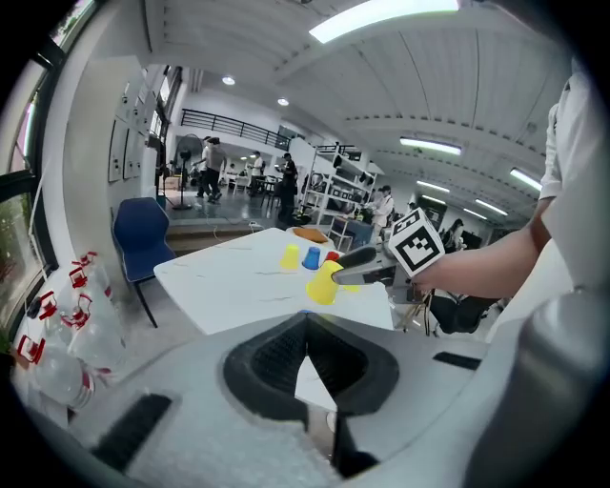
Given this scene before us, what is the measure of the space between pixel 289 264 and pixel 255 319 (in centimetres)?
25.7

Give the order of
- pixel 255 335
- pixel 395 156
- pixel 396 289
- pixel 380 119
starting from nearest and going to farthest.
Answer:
pixel 255 335 → pixel 396 289 → pixel 380 119 → pixel 395 156

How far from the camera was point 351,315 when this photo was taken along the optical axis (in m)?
0.38

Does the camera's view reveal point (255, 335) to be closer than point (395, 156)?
Yes

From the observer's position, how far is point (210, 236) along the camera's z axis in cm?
192.9

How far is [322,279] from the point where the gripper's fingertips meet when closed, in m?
0.19

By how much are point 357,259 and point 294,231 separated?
2.20 meters

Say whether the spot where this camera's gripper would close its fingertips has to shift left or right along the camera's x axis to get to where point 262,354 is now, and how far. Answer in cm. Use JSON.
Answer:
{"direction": "left", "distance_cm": 2.9}

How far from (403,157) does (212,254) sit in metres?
5.29

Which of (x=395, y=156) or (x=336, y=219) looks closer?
(x=336, y=219)

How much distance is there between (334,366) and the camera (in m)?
0.07

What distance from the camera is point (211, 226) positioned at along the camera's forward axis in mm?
2059

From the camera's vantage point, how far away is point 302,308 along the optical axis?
1.212ft

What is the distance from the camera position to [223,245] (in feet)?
1.85

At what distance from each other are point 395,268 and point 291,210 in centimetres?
264.3

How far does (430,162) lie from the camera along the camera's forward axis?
3.05m

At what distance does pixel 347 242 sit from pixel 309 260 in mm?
2430

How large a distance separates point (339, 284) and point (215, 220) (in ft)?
8.77

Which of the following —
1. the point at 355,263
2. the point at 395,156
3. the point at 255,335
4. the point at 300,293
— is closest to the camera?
the point at 255,335

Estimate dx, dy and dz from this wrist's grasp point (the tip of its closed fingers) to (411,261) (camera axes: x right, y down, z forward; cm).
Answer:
(14.8, -2.6, 7.3)

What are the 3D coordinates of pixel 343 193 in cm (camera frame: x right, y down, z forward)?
(96.8, -126.8, 344.1)

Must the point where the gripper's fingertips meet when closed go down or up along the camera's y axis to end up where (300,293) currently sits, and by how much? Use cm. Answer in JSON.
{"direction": "down", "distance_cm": 9.8}

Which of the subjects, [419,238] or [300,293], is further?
[300,293]

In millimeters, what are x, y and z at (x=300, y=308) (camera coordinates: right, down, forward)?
(-12, 175, 367)

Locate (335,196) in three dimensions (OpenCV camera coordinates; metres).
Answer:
(0.729, -1.100, 3.264)

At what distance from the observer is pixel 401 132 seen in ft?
7.64

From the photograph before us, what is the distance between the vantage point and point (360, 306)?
42.2 cm
